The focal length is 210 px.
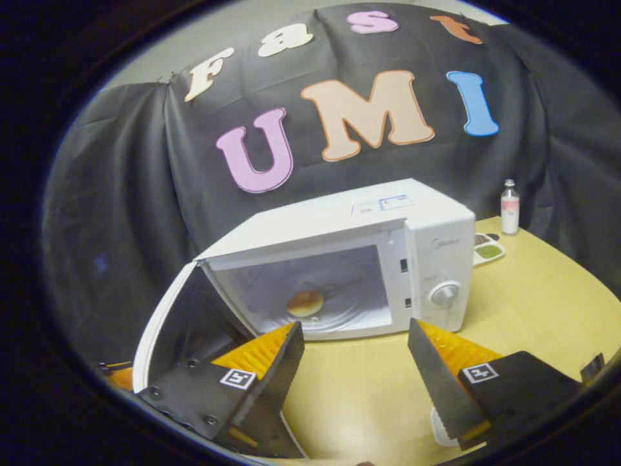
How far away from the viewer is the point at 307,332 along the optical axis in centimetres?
34.4

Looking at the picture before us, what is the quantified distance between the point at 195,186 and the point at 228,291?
629 mm

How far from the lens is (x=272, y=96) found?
0.55 metres

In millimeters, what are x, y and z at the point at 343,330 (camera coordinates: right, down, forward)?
(51, 191, 319)

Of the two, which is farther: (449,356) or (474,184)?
(474,184)

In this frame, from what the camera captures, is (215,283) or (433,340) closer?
(433,340)

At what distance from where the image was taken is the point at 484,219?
556mm

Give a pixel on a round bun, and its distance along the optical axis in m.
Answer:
(305, 303), 0.410 m

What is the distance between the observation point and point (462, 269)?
0.666 feet

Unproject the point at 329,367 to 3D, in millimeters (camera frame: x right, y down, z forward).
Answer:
(19, 259, 283)

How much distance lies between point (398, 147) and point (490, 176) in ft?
1.19

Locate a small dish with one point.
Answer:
(487, 249)

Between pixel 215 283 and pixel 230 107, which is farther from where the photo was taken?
pixel 230 107

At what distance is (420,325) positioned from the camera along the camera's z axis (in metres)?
0.11

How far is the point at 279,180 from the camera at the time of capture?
67.7 centimetres

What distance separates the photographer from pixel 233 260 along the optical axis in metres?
0.30

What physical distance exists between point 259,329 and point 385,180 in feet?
1.89

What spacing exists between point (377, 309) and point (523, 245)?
48.7 cm

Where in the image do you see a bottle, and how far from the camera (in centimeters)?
[510,207], 38.0 centimeters

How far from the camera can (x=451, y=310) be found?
9.02 inches
